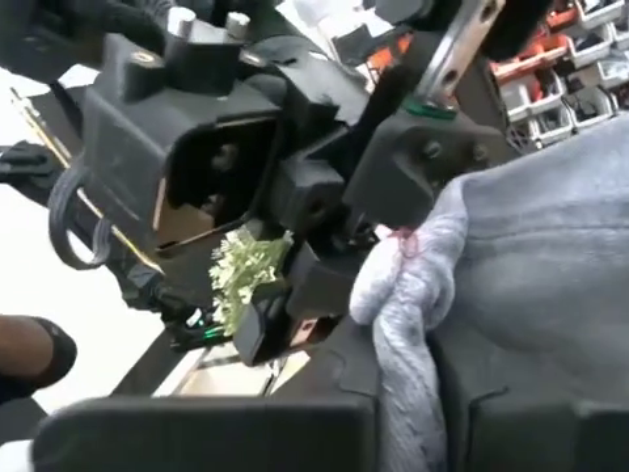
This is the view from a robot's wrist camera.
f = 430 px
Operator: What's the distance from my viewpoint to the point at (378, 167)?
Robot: About 12.0 centimeters
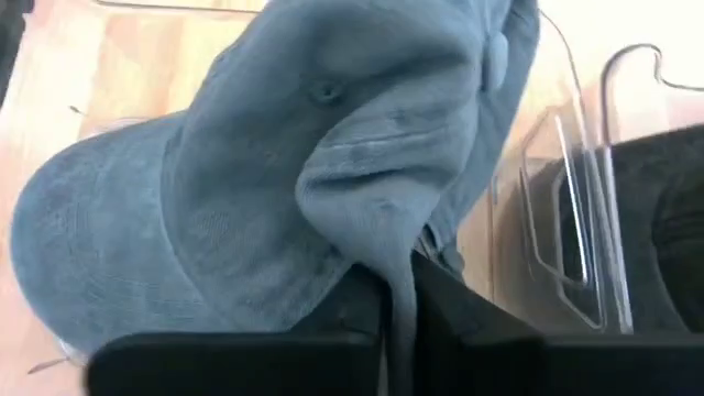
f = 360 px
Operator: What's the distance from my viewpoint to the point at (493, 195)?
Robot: About 24.9 centimeters
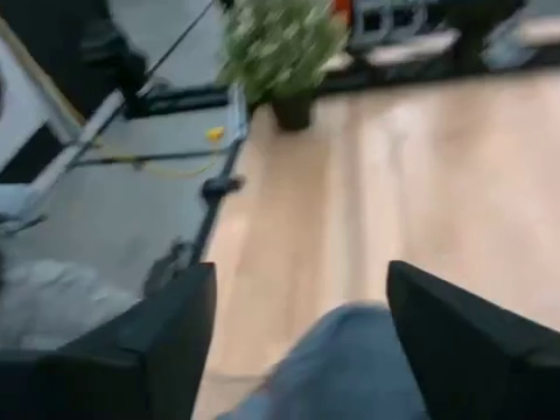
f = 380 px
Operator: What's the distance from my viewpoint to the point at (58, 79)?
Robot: About 238.2 centimeters
